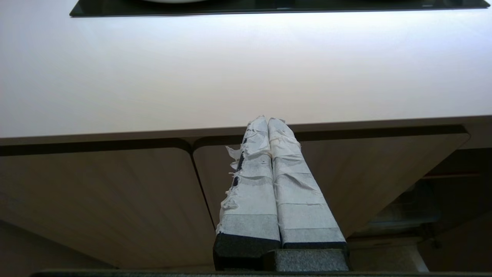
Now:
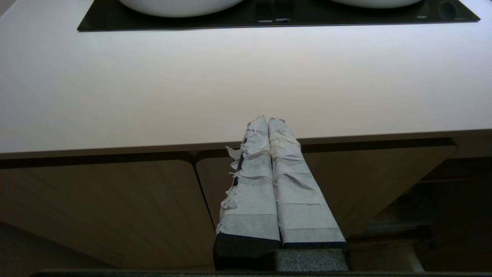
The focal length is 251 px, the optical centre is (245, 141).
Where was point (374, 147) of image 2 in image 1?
[381, 134]
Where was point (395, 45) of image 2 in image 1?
[401, 32]
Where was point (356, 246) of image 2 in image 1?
[358, 244]
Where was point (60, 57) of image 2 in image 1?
[52, 43]
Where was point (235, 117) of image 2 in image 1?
[234, 103]
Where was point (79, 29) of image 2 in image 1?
[72, 14]
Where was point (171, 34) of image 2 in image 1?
[168, 20]
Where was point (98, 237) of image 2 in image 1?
[94, 234]
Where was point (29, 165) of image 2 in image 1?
[16, 153]
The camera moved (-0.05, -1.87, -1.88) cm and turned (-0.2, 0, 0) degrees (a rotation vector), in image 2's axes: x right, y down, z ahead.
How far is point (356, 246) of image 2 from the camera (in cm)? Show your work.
In image 1: (358, 244)
Lens distortion: small
Corrected for the turn = (358, 244) rotated by (0.2, 0, 0) degrees = (358, 243)
Parallax in y = 243 - 246 = -3 px, too small to triangulate
Depth by eye ≈ 103.3 cm
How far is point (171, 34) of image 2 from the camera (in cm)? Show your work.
In image 1: (168, 20)
Lens distortion: small
Corrected for the turn = (168, 20) rotated by (0.2, 0, 0) degrees = (168, 19)
Parallax in y = 19 - 34 = -15 px
Pixels from centre = 19 - 141 = -122 px
Depth = (focal length * move down - pixels from centre * move ahead) / parallax = (251 * (-1.87) - (-122) * (-1.88)) / (-15) = (-469.37 - 229.36) / (-15) = -698.73 / (-15) = 46.6 cm
